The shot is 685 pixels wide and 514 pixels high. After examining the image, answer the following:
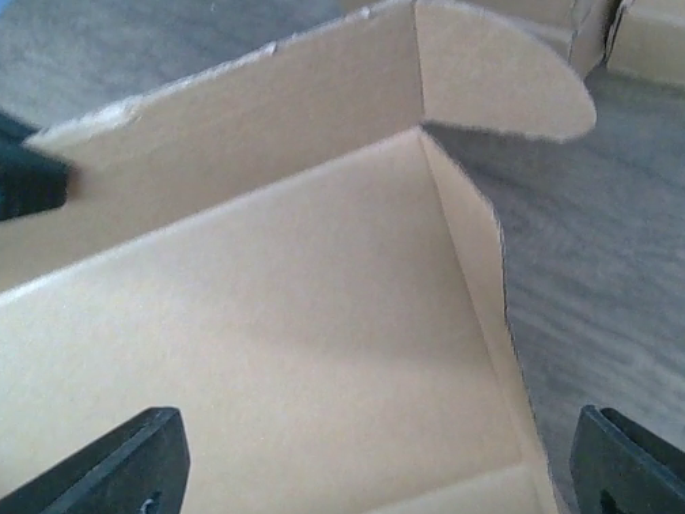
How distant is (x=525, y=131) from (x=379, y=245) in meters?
0.067

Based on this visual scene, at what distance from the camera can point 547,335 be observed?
1.000ft

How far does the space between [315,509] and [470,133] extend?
255 mm

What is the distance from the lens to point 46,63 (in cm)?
50.6

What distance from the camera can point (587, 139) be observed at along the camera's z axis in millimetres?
341

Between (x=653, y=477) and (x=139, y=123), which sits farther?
(x=139, y=123)

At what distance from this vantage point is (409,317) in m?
0.216

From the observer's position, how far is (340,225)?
0.194 m

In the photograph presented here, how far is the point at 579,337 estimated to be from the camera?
0.300 metres

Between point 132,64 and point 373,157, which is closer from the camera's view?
point 373,157

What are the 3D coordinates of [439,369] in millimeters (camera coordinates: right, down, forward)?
(42, 49, 229)

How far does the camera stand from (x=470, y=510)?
0.889ft

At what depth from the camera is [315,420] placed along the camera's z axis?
239mm

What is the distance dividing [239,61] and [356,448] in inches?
7.22

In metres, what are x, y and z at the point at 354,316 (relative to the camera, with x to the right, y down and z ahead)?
(0.005, 0.024, 0.214)

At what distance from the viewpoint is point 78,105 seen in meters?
0.475

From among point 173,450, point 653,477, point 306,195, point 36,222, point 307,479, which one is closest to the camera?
point 653,477

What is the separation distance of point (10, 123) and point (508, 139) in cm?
30.0

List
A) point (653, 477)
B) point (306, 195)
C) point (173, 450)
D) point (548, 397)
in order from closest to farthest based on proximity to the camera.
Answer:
point (653, 477), point (173, 450), point (306, 195), point (548, 397)

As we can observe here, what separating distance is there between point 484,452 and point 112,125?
21.5 cm

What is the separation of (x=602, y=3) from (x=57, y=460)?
1.244 feet

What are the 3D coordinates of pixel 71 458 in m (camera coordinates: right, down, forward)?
(-0.038, 0.028, 0.075)
